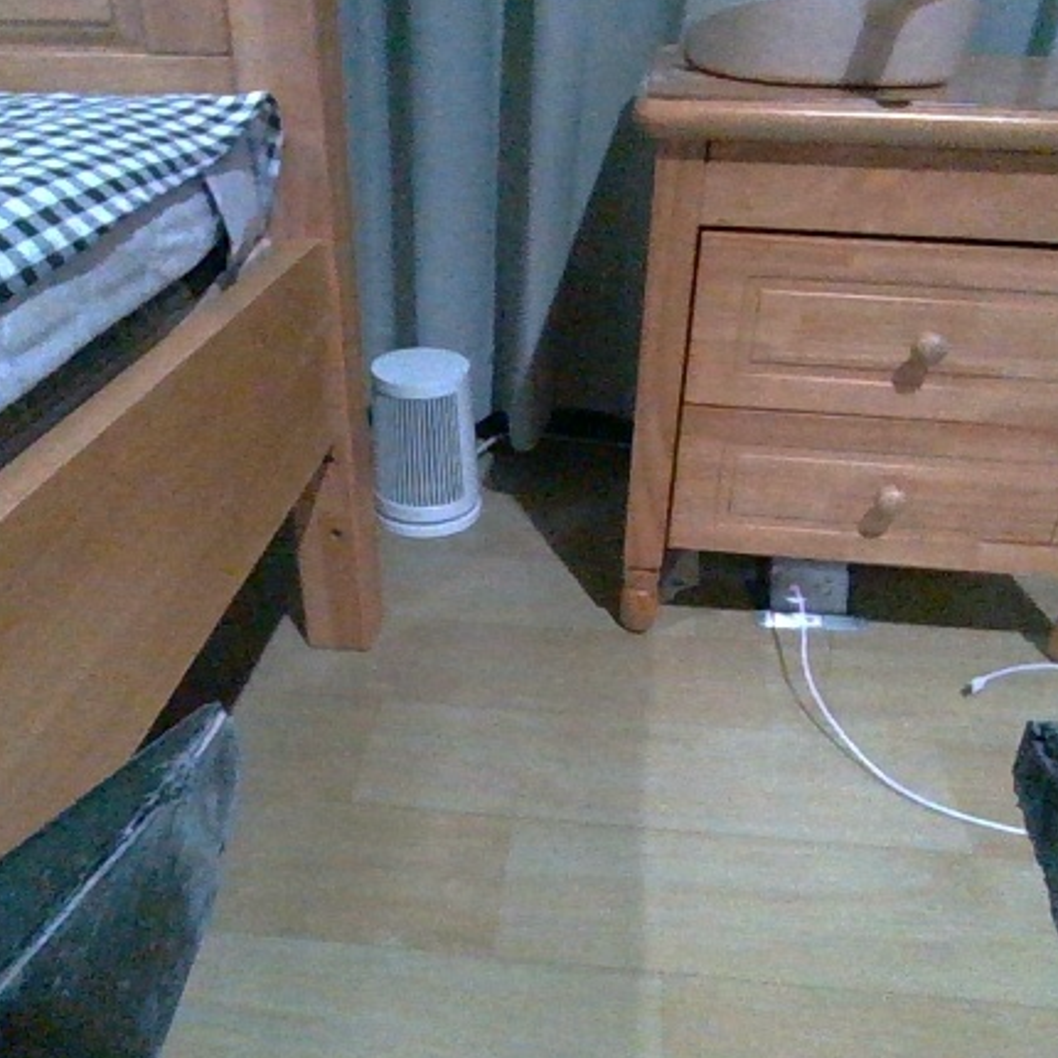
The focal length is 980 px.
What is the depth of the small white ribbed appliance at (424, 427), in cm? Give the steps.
True size ≈ 20.4 cm
Opposite edges: (420, 347), (431, 537)
Size in the image = √((431 - 420)² + (537 - 347)²) = 190 px
Depth = focal length × true size / size in the image = 980 × 20.4 / 190 = 105.2 cm
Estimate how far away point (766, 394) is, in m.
0.82
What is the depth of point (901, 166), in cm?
70.6
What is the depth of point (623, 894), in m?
0.70
